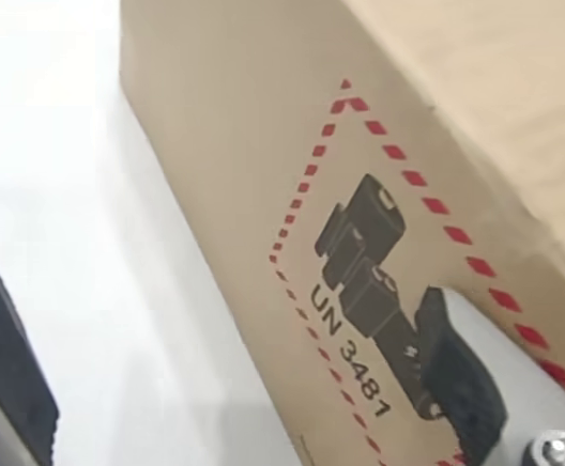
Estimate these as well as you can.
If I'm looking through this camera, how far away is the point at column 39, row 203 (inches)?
10.2
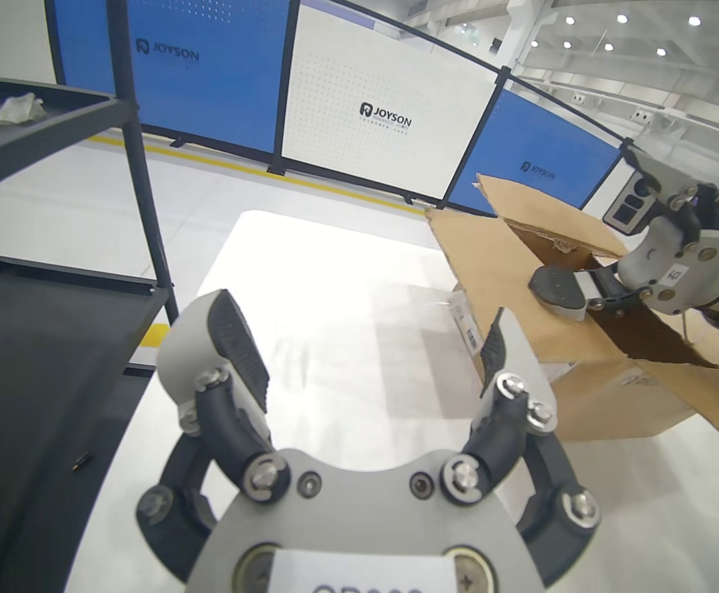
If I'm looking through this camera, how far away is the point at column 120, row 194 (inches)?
53.0
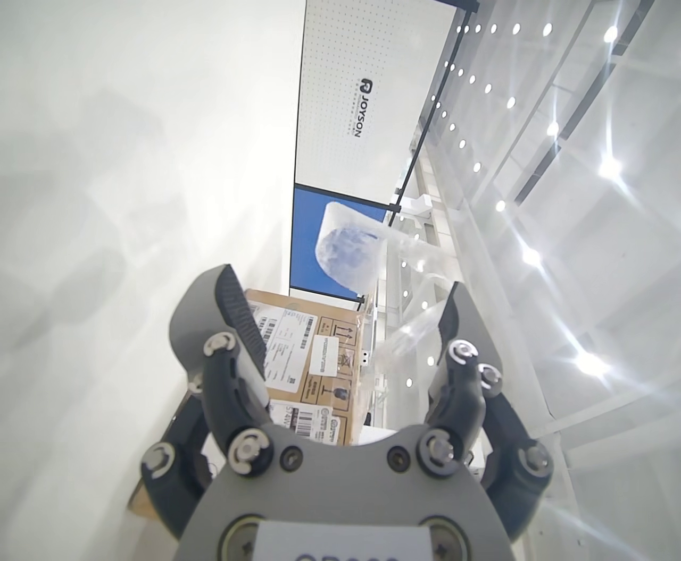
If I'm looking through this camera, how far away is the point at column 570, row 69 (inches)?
153.5
